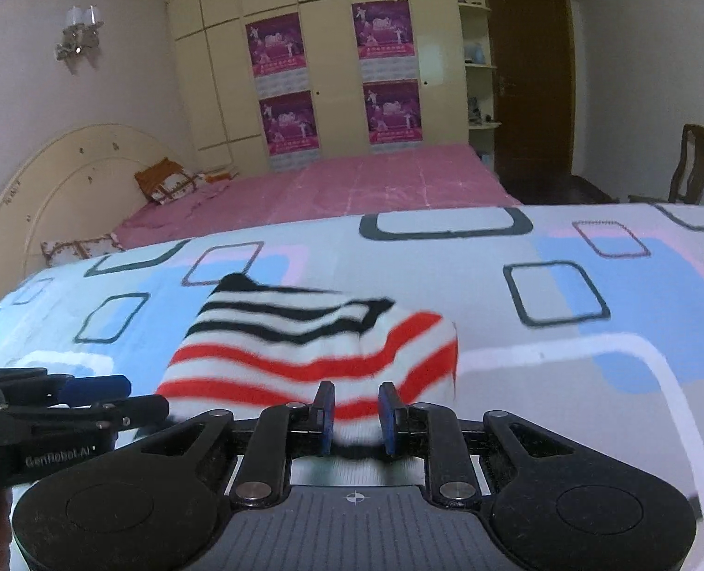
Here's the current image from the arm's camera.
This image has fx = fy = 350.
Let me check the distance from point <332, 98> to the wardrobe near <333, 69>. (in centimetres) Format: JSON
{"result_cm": 22}
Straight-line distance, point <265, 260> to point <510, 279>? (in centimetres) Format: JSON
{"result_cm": 31}
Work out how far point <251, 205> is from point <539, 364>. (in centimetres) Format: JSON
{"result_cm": 154}
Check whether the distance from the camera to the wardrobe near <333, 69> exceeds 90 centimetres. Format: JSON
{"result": true}
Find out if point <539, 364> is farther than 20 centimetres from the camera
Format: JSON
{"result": true}
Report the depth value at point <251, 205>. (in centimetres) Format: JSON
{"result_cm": 159}
